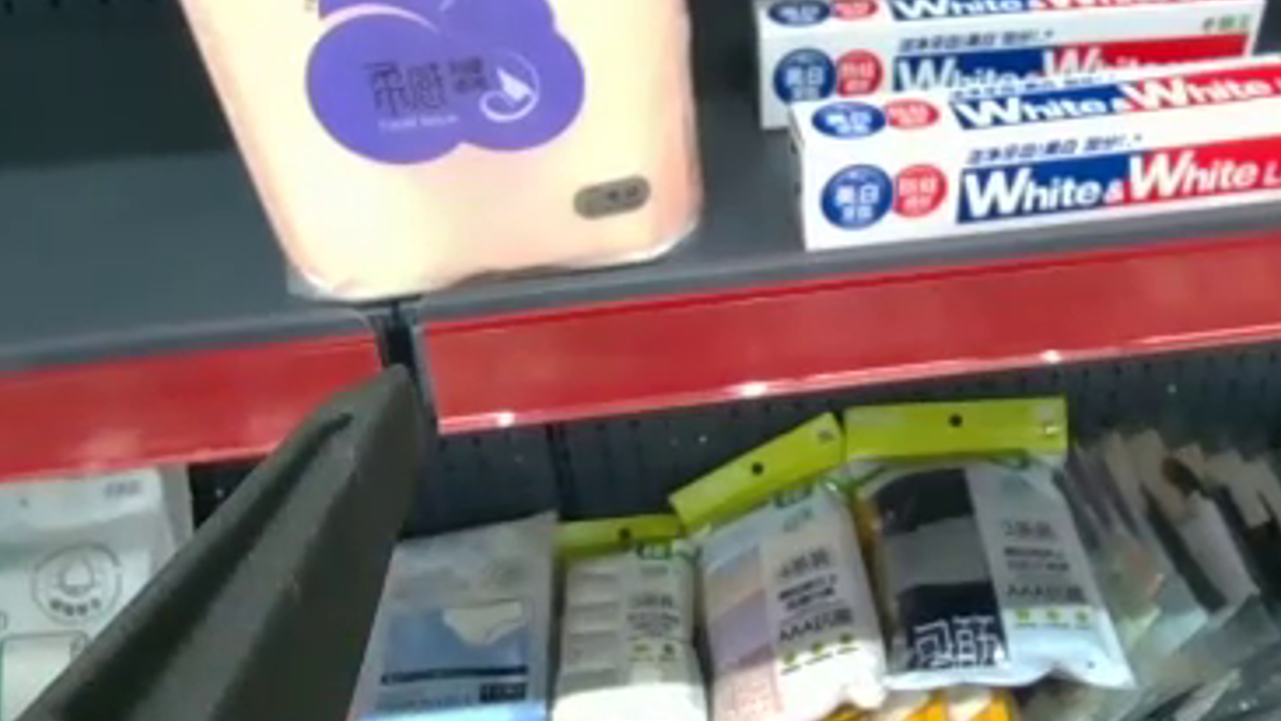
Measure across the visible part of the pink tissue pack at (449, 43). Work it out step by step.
Physical span ≈ 15.1 cm
Edges: (207, 61), (689, 27)
Span in pixels = √((689 − 207)² + (61 − 27)²) = 483 px
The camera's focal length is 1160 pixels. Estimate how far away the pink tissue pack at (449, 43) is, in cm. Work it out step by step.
Distance from the camera = focal length × physical span ÷ span in pixels = 1160 × 15.1 ÷ 483 = 36.3 cm
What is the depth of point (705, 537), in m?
0.812
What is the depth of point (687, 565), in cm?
81.1
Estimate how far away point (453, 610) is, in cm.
77.4
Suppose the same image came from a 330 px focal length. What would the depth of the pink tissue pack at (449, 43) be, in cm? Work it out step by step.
Distance from the camera = focal length × physical span ÷ span in pixels = 330 × 15.1 ÷ 483 = 10.3 cm
